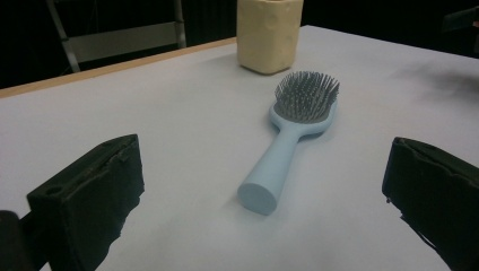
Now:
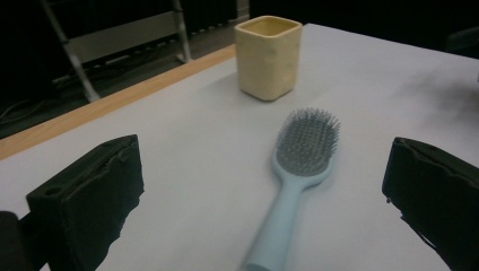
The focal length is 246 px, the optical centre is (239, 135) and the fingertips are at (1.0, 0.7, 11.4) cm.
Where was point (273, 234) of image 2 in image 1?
[270, 163]
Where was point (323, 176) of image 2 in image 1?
[323, 126]
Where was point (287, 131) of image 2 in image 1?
[285, 86]
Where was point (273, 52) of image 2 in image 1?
[275, 18]
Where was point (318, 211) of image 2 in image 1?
[316, 159]
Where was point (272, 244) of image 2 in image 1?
[269, 170]
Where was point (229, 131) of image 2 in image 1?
[226, 94]
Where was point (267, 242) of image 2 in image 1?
[263, 167]
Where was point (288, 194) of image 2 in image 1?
[285, 137]
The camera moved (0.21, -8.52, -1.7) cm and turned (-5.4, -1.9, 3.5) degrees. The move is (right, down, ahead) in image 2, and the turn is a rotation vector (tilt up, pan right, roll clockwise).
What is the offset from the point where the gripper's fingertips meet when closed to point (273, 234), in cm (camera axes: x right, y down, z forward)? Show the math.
In image 1: (270, 163)
Lens distortion: small
Corrected for the turn = (270, 163) rotated by (5.4, 1.9, -3.5) degrees = (279, 138)
Shift in y = 138 - 234 = -96 px
Pixels from centre = 138 - 135 = 3 px
Depth = (focal length * move down - pixels from centre * move ahead) / shift = (246 * (-8.52) - 3 * (-1.7)) / (-96) = (-2095.92 - (-5.1)) / (-96) = -2090.82 / (-96) = 21.8 cm
Right of the camera = (x - centre x) * depth / focal length = (273 - 239) * 21.8 / 246 = 3.0 cm
Down from the camera = (y - centre y) * depth / focal length = (234 - 135) * 21.8 / 246 = 8.8 cm
Offset = (right, down, depth) - fingertips = (3.0, 8.8, 21.8) - (1.0, 0.7, 11.4) = (2.0, 8.1, 10.4) cm
Between the fingers? no
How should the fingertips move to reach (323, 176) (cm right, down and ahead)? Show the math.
In image 1: (323, 126)
Lens distortion: small
Corrected for the turn = (323, 126) rotated by (5.4, 1.9, -3.5) degrees = (332, 97)
Shift in y = 97 - 176 = -79 px
Pixels from centre = 97 - 135 = -38 px
Depth = (focal length * move down - pixels from centre * move ahead) / shift = (246 * (-8.52) - (-38) * (-1.7)) / (-79) = (-2095.92 - 64.6) / (-79) = -2160.52 / (-79) = 27.3 cm
Right of the camera = (x - centre x) * depth / focal length = (323 - 239) * 27.3 / 246 = 9.3 cm
Down from the camera = (y - centre y) * depth / focal length = (176 - 135) * 27.3 / 246 = 4.5 cm
Offset = (right, down, depth) - fingertips = (9.3, 4.5, 27.3) - (1.0, 0.7, 11.4) = (8.3, 3.8, 15.9) cm
Between the fingers? no
